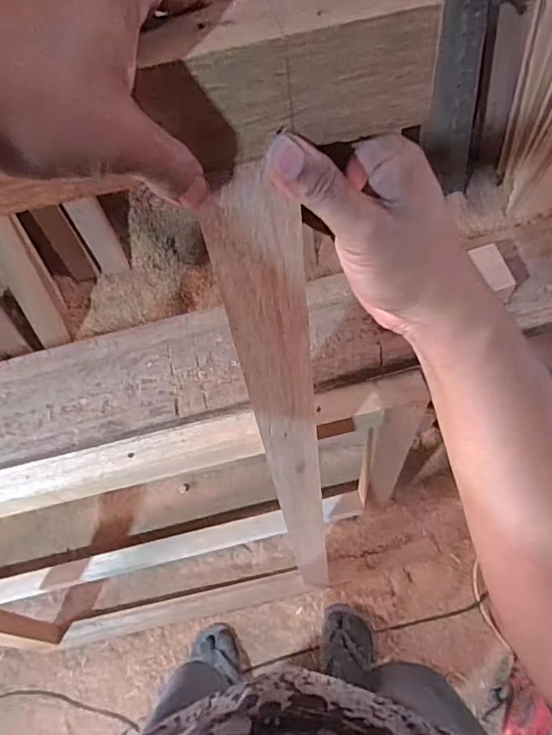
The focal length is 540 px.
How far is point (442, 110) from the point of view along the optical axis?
1141mm

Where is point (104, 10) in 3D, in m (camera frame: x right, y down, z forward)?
(-0.060, -0.125, 0.189)

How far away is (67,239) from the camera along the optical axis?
43.38 inches

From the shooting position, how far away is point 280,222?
0.982 feet

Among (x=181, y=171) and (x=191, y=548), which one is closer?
(x=181, y=171)

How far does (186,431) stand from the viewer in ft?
2.071

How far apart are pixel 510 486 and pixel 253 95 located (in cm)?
23.5

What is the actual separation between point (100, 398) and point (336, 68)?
48.0cm

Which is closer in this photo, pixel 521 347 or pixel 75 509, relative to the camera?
pixel 521 347

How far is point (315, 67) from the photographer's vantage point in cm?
22.9

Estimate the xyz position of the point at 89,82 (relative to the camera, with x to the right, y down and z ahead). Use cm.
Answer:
(-6.5, -10.0, 19.0)

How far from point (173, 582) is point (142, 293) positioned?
26.95 inches

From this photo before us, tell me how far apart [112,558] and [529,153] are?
1.267 metres

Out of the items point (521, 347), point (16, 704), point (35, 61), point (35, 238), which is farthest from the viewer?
point (16, 704)

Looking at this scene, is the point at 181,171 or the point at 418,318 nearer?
the point at 181,171

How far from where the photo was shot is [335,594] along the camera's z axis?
1.230 meters

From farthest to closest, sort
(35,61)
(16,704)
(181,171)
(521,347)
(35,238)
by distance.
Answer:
(16,704), (35,238), (521,347), (181,171), (35,61)

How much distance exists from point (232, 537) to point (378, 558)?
358mm

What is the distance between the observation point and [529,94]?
1.113 m

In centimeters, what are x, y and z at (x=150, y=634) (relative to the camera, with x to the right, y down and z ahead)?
(-28.8, 61.0, 124.2)

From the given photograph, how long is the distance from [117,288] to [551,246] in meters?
0.869

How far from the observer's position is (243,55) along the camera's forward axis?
0.715 feet

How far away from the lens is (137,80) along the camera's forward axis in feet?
0.710
